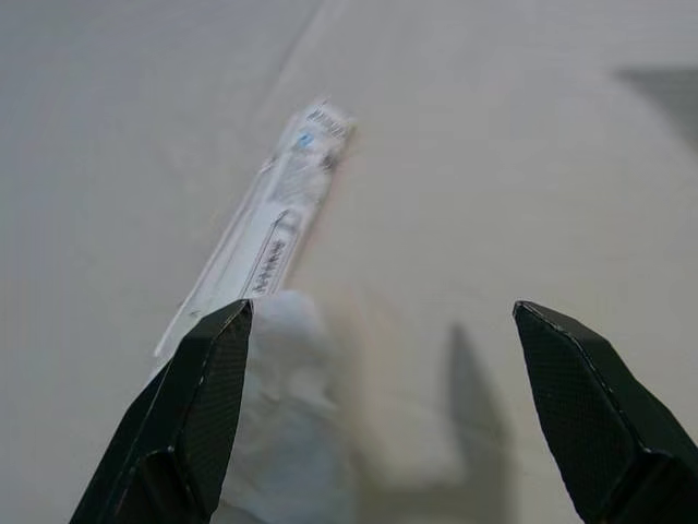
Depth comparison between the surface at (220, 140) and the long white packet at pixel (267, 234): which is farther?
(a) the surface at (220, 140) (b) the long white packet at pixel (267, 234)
(a)
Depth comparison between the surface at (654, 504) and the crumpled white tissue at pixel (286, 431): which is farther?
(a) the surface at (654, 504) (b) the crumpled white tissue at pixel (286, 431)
(b)
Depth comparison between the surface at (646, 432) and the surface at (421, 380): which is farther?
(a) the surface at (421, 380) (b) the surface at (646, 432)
(a)
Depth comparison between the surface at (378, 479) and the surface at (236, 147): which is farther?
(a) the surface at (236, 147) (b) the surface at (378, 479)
(a)
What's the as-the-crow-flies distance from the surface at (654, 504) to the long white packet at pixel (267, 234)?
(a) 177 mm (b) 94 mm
(a)
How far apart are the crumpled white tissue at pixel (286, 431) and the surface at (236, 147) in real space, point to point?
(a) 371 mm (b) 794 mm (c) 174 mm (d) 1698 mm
(c)
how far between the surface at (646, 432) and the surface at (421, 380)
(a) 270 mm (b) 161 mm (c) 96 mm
(c)
